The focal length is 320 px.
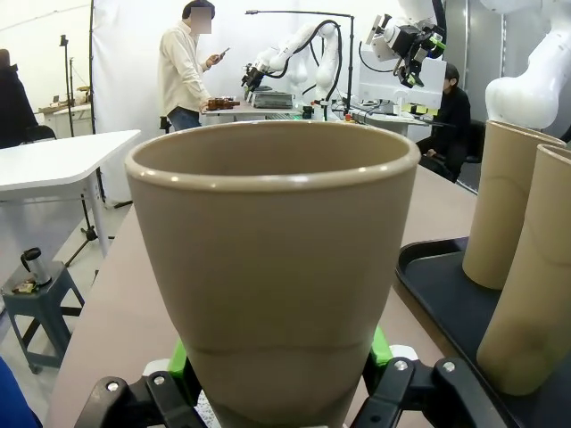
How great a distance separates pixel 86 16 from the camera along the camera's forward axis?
11.593 ft

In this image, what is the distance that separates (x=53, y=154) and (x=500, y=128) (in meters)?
1.060

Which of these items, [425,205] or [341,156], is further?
[425,205]

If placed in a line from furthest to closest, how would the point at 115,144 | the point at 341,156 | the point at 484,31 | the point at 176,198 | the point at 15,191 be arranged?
1. the point at 484,31
2. the point at 115,144
3. the point at 15,191
4. the point at 341,156
5. the point at 176,198

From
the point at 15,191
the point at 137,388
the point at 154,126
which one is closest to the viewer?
the point at 137,388

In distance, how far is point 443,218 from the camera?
0.431 m

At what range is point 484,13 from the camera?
8.362 ft

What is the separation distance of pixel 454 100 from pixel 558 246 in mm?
2712

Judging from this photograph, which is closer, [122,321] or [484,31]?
[122,321]

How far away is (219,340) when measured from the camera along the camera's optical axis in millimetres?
74

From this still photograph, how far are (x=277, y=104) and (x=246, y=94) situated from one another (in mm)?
333

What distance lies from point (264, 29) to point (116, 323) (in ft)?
8.781

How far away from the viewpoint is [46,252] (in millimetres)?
1769

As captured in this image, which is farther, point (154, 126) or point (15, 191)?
point (154, 126)

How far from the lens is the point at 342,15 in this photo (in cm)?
217.0

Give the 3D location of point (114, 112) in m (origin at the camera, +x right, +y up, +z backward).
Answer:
(-1.308, 0.812, -2.198)

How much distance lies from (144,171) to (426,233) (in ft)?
1.286

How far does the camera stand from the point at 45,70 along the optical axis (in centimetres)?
351.4

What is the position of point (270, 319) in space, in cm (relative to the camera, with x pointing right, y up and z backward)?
(-0.3, -2.2, -6.8)

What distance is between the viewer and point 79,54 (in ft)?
12.054

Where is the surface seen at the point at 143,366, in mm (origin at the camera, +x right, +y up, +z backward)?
(-96, -103, -193)

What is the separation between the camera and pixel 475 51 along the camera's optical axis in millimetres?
2852

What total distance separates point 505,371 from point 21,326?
175.7 centimetres
